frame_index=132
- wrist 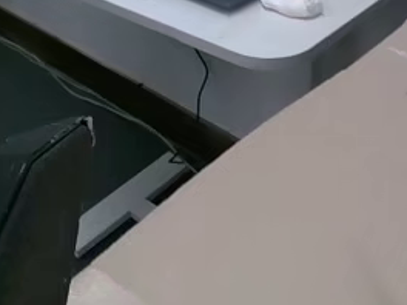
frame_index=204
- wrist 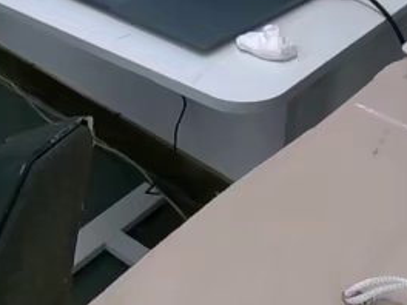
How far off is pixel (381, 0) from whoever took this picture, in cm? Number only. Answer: 59.2
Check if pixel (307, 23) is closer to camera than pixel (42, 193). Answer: no
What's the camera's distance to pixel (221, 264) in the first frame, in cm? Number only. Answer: 20.0
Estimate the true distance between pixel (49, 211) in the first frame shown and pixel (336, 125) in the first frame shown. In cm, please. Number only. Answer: 18.7
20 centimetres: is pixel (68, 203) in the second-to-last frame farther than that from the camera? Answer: no
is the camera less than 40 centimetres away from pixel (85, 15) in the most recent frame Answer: no
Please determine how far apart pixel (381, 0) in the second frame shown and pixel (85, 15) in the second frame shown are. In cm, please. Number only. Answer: 29.0
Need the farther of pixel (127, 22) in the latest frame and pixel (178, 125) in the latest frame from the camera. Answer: pixel (178, 125) in the latest frame
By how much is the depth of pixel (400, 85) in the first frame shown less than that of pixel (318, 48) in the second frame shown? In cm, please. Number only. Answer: 24.2
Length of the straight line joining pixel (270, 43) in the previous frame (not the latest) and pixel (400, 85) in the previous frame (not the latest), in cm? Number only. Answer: 19.9
